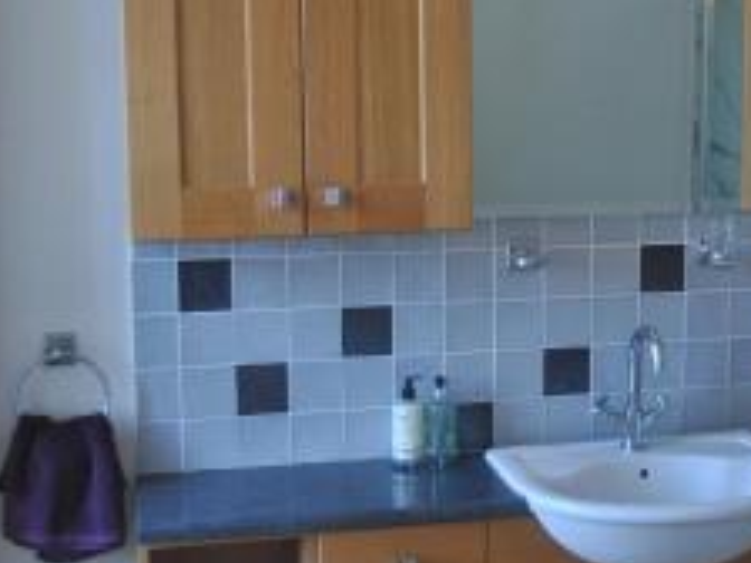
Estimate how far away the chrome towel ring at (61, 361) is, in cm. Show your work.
Edge pixels: (17, 393), (111, 393)
Physical size ≈ 18.4 cm
Size in the image = 111 − 17 = 94 px
Focal length ≈ 1330 px
Distance = focal length × physical size / size in the image = 1330 × 18.4 / 94 = 260.3 cm
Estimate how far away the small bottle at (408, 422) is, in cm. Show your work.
Edge pixels: (408, 373), (408, 470)
Physical size ≈ 19.4 cm
Size in the image = 470 − 373 = 97 px
Distance = focal length × physical size / size in the image = 1330 × 19.4 / 97 = 266.0 cm
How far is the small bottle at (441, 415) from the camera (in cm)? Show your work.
Edge pixels: (441, 374), (441, 467)
Physical size ≈ 19.0 cm
Size in the image = 467 − 374 = 93 px
Distance = focal length × physical size / size in the image = 1330 × 19.0 / 93 = 271.7 cm
